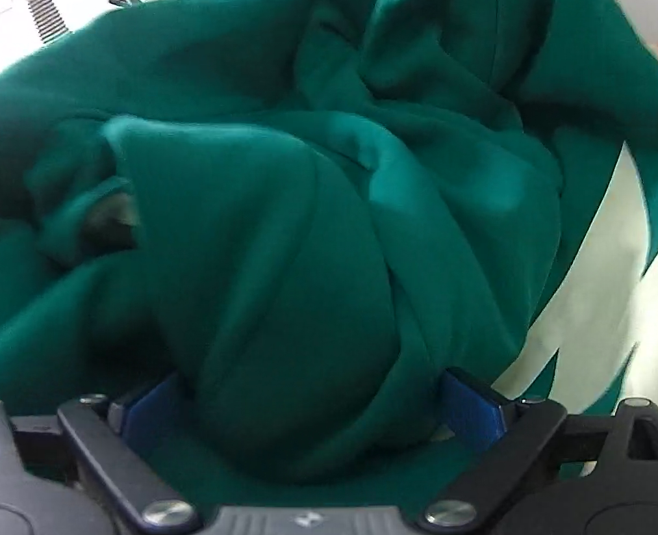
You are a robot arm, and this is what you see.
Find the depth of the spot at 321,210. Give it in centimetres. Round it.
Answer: 15 centimetres.
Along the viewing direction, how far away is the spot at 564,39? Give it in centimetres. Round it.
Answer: Estimated at 20 centimetres.
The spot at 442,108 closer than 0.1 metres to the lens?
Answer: no
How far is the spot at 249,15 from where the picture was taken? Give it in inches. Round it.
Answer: About 11 inches.
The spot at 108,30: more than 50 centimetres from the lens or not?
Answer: no
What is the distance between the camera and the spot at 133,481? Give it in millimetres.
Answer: Approximately 62 millimetres.
